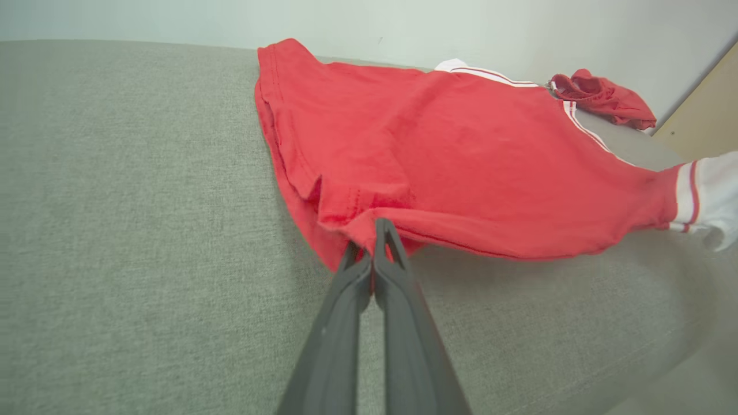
Measured from the camera, the point at 371,46 is 60 cm away.
The point at 271,117 is at a depth of 24 cm.
Relative to the camera, the point at 124,251 sits at a depth of 15 cm.
The point at 271,117 lies at a distance from the point at 205,37 of about 42 cm.
